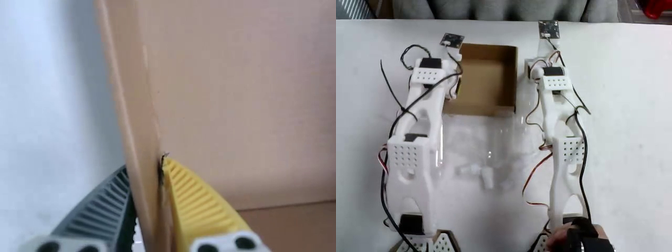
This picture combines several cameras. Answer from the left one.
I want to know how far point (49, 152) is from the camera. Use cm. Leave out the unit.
13.3
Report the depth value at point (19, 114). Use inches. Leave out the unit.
5.1
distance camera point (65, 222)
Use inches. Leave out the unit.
3.4
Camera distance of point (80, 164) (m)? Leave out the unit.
0.134
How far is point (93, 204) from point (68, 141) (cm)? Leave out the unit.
5.1
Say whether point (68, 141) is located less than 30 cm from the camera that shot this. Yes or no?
yes
